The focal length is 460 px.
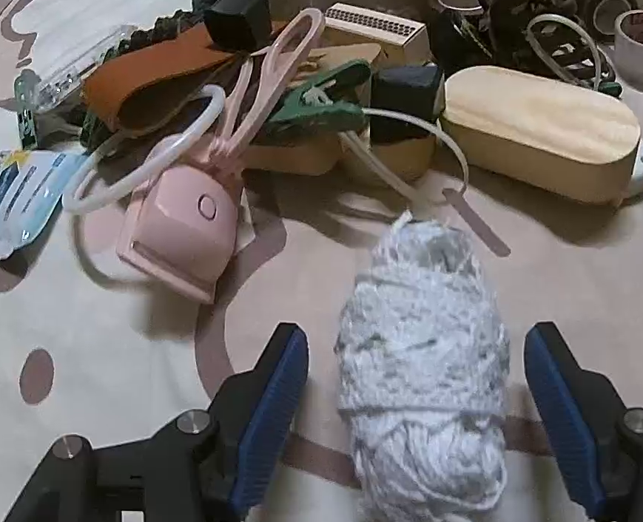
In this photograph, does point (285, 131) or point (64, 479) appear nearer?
point (64, 479)

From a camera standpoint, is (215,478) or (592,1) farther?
(592,1)

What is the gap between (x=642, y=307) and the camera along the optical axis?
5.11 inches

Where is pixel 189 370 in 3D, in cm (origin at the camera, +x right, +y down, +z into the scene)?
(-4.4, 3.6, 14.2)

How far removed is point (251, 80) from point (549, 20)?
0.426 feet

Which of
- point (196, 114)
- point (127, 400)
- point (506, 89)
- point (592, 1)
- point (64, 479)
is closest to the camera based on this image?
point (64, 479)

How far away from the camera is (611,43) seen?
0.221 meters

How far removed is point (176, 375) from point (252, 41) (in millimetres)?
141

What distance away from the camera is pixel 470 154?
0.169m

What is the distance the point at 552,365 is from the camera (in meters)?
0.091

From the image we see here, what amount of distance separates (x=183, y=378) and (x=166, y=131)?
0.102m

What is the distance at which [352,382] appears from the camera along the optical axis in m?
0.103

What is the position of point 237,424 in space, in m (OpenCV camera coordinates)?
(-0.017, 0.032, 0.084)

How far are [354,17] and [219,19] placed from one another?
0.206ft

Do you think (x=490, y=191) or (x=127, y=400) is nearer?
(x=127, y=400)

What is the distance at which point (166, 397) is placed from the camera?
0.450 ft

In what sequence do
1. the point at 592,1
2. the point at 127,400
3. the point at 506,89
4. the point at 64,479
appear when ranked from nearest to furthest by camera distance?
the point at 64,479 → the point at 127,400 → the point at 506,89 → the point at 592,1

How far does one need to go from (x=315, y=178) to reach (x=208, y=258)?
0.204 feet

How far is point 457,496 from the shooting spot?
8.5 cm

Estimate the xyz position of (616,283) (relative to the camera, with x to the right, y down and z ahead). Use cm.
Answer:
(10.4, 1.0, 13.8)

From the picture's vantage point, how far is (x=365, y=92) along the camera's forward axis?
156mm

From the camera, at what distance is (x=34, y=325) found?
0.154 metres

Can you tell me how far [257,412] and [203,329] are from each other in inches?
2.69
